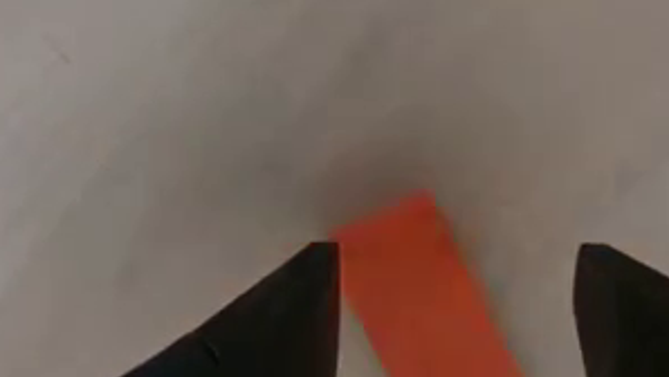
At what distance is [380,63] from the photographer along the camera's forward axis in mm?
115

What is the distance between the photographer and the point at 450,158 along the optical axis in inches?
4.69

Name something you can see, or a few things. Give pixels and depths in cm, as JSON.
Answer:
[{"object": "small orange-red rectangular eraser", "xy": [432, 328], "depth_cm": 11.8}]

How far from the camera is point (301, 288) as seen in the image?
0.087 m

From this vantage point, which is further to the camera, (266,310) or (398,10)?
(398,10)

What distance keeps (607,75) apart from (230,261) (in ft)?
0.228

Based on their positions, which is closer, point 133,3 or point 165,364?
point 165,364

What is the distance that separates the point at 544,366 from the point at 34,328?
0.087 metres

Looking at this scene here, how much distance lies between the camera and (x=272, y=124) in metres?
0.117

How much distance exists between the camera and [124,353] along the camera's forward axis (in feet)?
0.407

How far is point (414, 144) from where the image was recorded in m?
0.118

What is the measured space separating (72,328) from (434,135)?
6.7cm

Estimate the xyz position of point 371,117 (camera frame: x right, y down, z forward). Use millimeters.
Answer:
(6, -12, 117)

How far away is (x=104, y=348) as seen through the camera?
0.124m

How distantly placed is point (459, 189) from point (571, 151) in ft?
0.065

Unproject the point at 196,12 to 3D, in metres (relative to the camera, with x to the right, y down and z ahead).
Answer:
(-0.021, -0.027, 0.113)

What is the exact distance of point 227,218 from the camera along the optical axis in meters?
0.120
